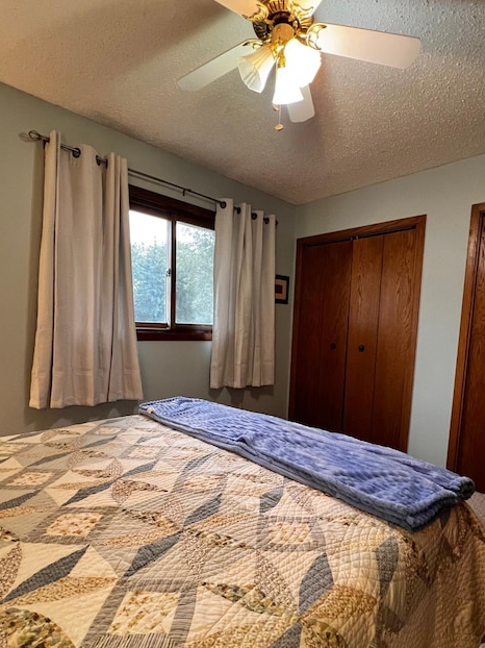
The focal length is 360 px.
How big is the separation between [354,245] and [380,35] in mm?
2081

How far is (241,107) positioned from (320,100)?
444 millimetres

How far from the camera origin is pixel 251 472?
43.9 inches

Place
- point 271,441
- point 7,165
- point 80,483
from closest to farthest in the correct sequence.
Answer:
point 80,483
point 271,441
point 7,165

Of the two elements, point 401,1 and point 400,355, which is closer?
point 401,1

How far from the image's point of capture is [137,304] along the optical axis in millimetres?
2819

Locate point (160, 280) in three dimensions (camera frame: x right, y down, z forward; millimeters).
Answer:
(-635, -315, 2956)

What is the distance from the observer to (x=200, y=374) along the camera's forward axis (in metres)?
3.11

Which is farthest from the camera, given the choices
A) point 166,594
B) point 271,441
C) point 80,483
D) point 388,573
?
point 271,441

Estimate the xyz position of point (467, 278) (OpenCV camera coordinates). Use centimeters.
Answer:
(165, -31, 261)

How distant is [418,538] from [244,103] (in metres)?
2.28

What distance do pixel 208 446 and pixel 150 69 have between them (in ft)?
6.21

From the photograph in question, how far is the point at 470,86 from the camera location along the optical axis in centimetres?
194

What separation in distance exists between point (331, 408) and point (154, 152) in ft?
8.61

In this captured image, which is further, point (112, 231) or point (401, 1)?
point (112, 231)

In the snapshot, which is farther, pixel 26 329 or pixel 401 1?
pixel 26 329

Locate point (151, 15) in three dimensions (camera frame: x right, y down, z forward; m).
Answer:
(-0.37, -1.26, 1.70)

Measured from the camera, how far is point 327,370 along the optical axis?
350 cm

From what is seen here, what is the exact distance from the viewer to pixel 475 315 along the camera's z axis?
8.40 feet

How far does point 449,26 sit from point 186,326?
2327mm

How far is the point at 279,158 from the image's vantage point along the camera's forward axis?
2.86 metres

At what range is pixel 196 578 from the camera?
0.62m

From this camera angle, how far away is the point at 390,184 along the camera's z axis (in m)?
3.11
